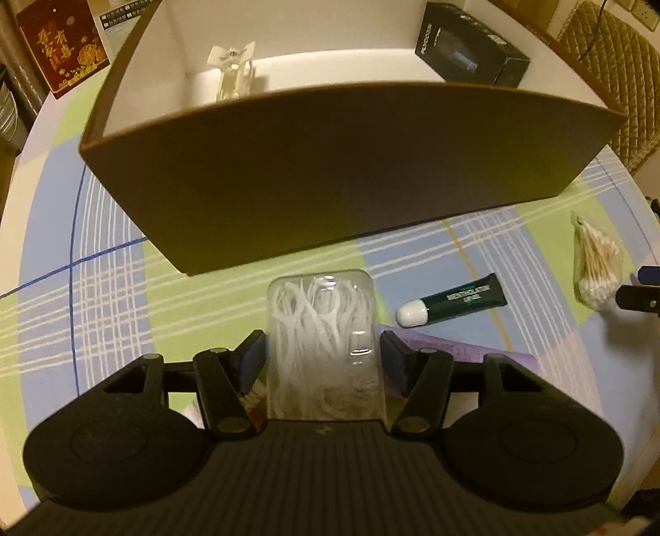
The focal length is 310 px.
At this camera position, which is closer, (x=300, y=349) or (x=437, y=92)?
(x=437, y=92)

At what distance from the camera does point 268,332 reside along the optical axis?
0.143m

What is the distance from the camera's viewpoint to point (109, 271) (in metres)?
0.184

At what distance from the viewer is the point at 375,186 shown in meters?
0.150

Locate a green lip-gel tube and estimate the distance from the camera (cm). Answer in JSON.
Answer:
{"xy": [453, 305], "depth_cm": 17.4}

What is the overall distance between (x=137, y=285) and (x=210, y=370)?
13.5cm

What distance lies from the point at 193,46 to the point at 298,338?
0.304 meters

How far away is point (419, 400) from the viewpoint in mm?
70

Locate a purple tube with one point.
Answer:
[453, 351]

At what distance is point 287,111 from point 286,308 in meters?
0.091

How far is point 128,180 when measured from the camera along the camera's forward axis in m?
0.098

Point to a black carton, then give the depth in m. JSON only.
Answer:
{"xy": [470, 54], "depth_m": 0.230}

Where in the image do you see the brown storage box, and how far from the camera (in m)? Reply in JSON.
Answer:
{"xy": [330, 164], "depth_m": 0.126}

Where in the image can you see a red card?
[62,45]

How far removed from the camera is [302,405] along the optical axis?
0.128 metres

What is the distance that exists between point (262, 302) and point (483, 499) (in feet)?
0.532

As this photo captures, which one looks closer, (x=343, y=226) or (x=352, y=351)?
(x=352, y=351)

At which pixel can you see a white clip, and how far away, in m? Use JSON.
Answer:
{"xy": [232, 76], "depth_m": 0.223}

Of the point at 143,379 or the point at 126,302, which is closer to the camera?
the point at 143,379

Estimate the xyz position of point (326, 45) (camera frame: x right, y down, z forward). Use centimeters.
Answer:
(0.4, -24.6, 28.7)

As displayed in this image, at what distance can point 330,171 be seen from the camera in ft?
0.427

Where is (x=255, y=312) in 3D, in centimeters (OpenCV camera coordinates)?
(-4.1, 3.0, 18.0)

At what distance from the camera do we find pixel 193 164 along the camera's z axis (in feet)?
0.339
